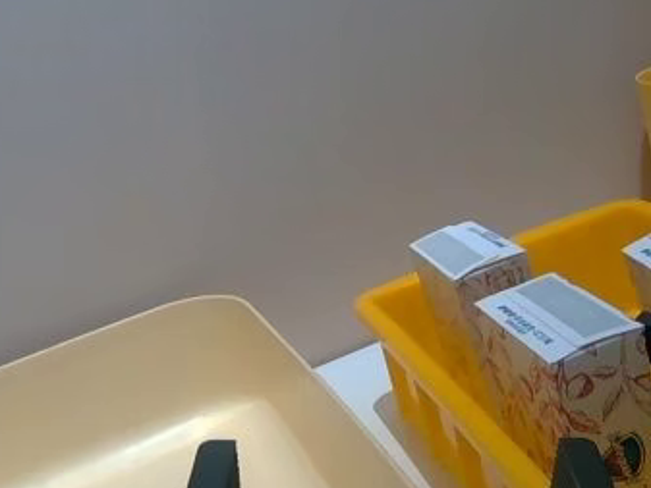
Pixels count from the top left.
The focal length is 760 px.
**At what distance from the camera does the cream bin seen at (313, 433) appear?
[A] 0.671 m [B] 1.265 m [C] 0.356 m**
C

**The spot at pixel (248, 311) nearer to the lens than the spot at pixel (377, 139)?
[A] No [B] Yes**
B

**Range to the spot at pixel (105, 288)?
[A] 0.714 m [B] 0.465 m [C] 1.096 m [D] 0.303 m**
B

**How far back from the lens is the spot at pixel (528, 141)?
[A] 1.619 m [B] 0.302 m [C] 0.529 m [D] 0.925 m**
C

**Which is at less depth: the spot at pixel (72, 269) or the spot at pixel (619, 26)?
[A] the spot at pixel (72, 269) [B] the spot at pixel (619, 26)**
A

